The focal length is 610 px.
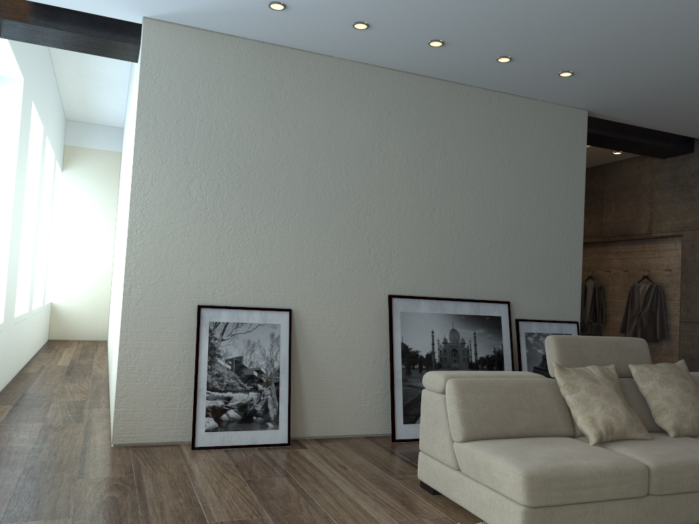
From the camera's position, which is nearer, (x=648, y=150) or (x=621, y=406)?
(x=621, y=406)

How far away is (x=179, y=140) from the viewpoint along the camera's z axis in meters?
4.34

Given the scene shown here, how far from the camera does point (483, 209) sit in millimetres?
5293

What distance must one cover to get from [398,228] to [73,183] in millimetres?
8079

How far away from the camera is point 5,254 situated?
18.8ft

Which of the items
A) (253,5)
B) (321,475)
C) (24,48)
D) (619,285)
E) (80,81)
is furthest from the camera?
(80,81)

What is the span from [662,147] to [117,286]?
6.00 m

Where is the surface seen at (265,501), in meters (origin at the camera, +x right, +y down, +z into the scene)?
(-0.45, 1.28, 3.23)

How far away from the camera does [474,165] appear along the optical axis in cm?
527

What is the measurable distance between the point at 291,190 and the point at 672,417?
9.77 ft

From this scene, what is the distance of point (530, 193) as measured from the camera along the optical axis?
216 inches

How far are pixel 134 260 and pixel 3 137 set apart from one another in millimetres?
2625

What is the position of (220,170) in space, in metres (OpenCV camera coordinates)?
(-0.95, -0.67, 4.44)

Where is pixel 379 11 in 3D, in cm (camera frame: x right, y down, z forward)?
(20, -165, 400)

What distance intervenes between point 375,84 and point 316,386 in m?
2.46

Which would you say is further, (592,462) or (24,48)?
(24,48)

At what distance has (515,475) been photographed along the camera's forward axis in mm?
2768

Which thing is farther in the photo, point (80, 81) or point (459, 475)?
point (80, 81)

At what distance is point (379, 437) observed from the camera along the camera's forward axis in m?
4.84

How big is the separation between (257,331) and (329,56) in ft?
7.30

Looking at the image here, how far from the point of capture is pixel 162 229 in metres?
4.28

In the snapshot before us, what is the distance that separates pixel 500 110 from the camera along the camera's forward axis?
5389mm

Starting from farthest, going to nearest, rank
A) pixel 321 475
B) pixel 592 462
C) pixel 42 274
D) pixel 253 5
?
pixel 42 274
pixel 253 5
pixel 321 475
pixel 592 462
